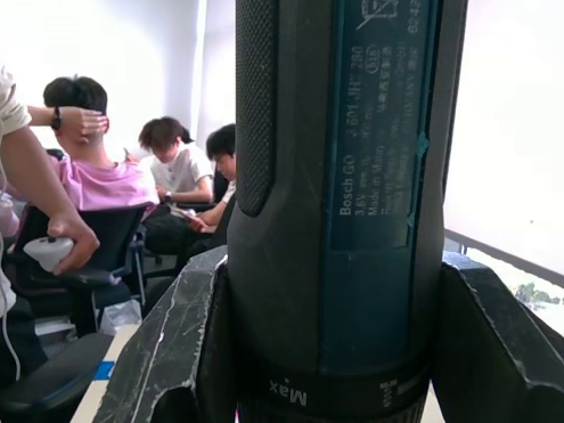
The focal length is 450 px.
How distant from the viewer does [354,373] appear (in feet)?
0.234

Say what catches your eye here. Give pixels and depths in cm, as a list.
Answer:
- electric screwdriver (342,165): 6.1 cm

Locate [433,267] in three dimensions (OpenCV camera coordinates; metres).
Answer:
(0.024, 0.009, 0.071)

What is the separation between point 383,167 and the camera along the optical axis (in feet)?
0.203

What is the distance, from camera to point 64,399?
26.94 inches

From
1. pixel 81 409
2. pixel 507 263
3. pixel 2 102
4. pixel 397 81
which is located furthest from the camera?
pixel 507 263

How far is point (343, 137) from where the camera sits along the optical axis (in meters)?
0.060

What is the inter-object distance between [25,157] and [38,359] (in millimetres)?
377

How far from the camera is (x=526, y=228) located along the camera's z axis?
1.056 m

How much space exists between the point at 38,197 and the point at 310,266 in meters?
0.953

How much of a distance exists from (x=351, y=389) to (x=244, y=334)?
0.020m

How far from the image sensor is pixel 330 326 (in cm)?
6.9

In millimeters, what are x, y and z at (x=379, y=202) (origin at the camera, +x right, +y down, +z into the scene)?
(14, -1, 63)

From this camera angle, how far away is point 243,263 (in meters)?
0.073

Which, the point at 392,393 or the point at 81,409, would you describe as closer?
the point at 392,393

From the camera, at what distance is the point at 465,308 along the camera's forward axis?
0.069m

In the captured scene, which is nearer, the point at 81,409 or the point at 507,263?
the point at 81,409

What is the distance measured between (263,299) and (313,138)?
1.07 inches
